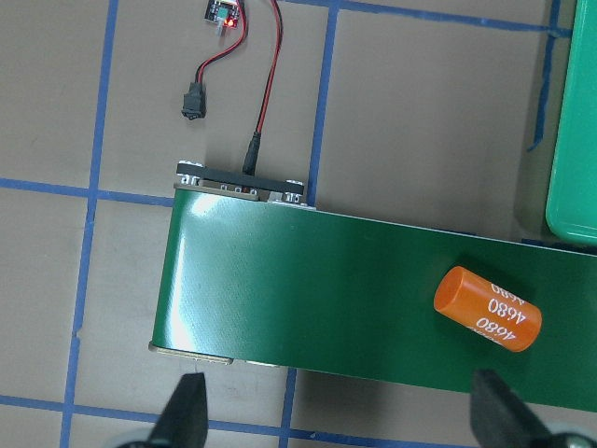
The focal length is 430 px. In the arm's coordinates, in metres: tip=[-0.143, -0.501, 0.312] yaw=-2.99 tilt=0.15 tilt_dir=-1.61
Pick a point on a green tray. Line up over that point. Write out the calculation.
Green tray: at (571, 214)
Going straight down, the gripper lands at: (309, 295)
Offset right in the image ≈ 0.295 m
Offset up in the image ≈ 0.074 m
Image right, in the arm's axes = (cos(yaw), sin(yaw)) = (cos(-2.99), sin(-2.99)) = (-0.989, -0.151)
Image up, in the arm's axes = (-sin(yaw), cos(yaw)) = (0.151, -0.989)
Move = offset right · image right + offset up · image up = 0.295 · (-0.989, -0.151) + 0.074 · (0.151, -0.989) = (-0.281, -0.118) m
Target = tip + move = (-0.143, -0.501) + (-0.281, -0.118) = (-0.424, -0.619) m
Length of the move = √((-0.281)² + (-0.118)²) = 0.305 m
Lined up before moving (within 0.02 m)? 0.305 ≥ 0.02, so no
